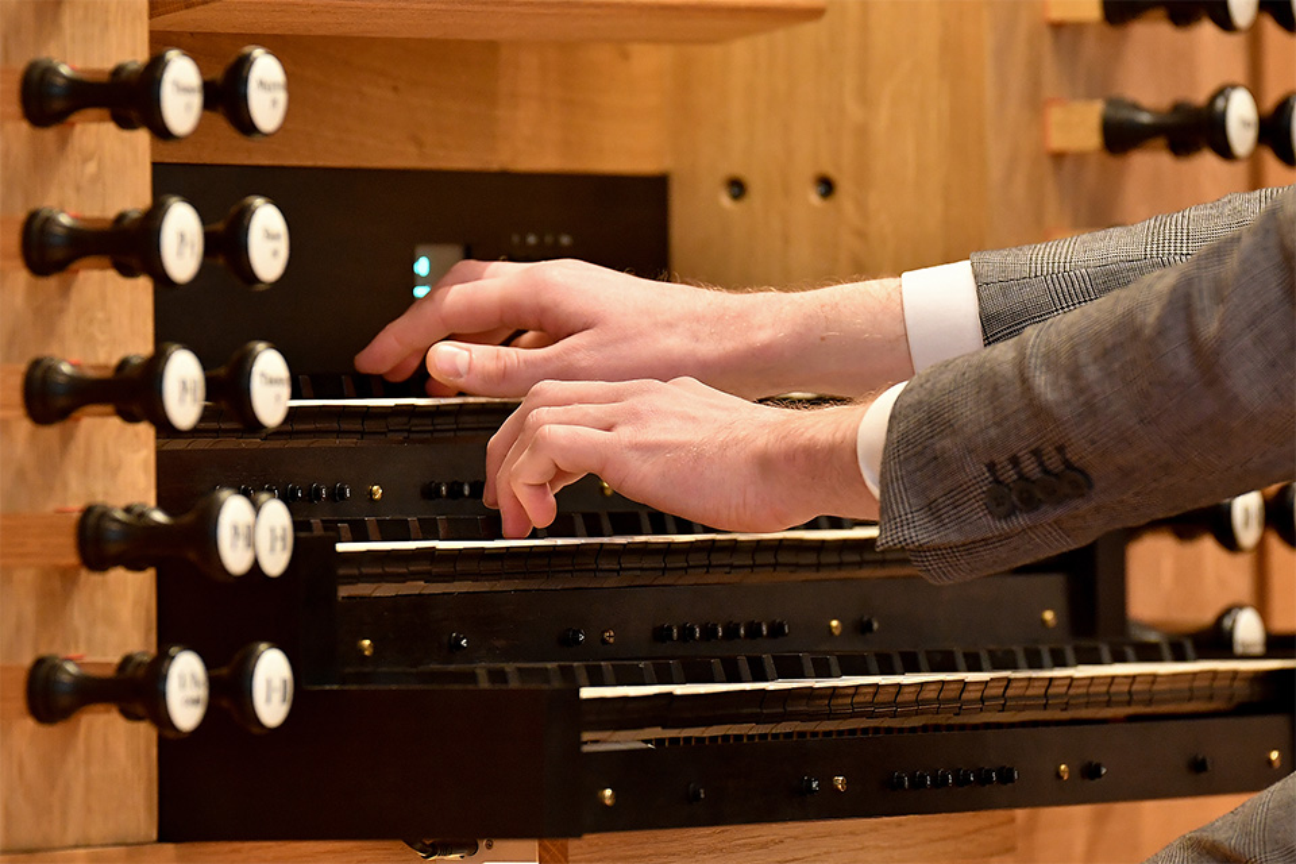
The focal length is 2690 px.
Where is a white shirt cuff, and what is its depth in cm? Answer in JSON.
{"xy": [875, 438], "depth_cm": 112.4}
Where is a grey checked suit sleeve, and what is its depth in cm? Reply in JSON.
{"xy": [1096, 262], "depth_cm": 135.3}
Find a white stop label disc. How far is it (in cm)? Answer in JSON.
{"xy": [181, 96], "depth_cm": 120.7}
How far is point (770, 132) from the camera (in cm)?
168.7
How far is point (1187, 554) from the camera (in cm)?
183.3
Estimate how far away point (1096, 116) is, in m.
1.563
